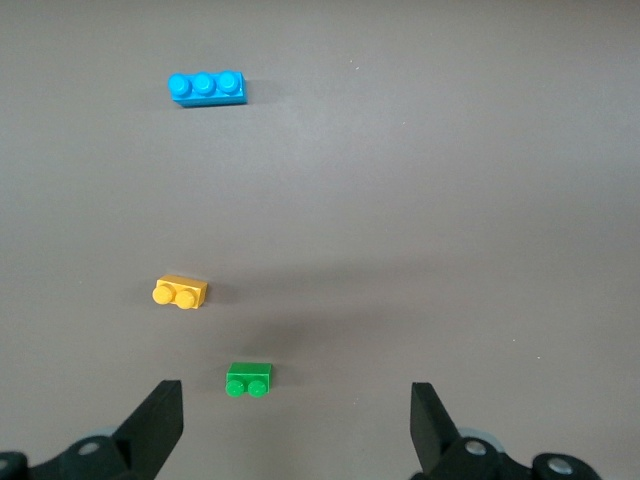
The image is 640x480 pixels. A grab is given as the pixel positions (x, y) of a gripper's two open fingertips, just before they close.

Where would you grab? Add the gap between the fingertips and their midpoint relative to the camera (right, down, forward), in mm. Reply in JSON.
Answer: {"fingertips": [[221, 377], [278, 376]], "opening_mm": 86, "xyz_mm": [-110, 201, 587]}

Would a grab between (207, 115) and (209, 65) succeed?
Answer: Yes

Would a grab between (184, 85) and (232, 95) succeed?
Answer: No

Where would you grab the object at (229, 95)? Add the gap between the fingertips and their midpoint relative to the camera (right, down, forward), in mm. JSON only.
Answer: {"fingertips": [[208, 70], [212, 109]], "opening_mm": 52, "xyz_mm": [-154, -211, 528]}

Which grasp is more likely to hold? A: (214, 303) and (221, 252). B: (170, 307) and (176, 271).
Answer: B

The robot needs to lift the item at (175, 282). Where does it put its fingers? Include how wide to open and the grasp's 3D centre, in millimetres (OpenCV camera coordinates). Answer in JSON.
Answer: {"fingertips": [[181, 311], [183, 270]], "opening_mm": 61, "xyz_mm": [-205, 68, 563]}

